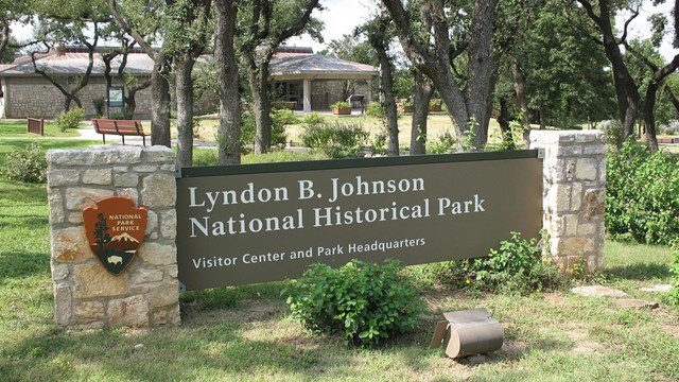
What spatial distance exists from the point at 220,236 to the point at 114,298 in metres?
0.91

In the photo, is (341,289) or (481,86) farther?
(481,86)

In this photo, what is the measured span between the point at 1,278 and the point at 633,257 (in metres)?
6.42

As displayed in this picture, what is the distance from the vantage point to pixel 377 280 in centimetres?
500

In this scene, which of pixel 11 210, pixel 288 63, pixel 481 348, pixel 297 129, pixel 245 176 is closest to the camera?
pixel 481 348

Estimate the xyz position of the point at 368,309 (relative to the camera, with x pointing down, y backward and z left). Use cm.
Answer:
(82, -494, -20)

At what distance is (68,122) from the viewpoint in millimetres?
30984

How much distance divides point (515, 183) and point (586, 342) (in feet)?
6.15

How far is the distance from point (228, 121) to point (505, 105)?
2162 cm

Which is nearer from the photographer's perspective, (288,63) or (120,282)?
(120,282)

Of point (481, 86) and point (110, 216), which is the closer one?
point (110, 216)

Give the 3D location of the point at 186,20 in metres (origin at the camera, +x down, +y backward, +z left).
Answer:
(-3.30, -13.77, 2.97)

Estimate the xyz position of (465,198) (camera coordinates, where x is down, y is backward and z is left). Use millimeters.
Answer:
(71, -6363, -1125)

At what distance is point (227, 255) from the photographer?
5535mm

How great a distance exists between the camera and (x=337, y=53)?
65750 millimetres

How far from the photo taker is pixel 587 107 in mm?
37062

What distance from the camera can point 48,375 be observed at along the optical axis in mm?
4285

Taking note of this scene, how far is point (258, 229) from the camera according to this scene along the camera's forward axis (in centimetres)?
561

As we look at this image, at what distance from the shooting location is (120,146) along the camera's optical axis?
507cm

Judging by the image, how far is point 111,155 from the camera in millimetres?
4984

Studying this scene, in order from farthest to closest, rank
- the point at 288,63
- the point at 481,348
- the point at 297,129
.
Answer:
the point at 288,63 > the point at 297,129 > the point at 481,348

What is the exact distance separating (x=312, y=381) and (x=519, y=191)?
311cm

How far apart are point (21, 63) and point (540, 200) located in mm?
46484
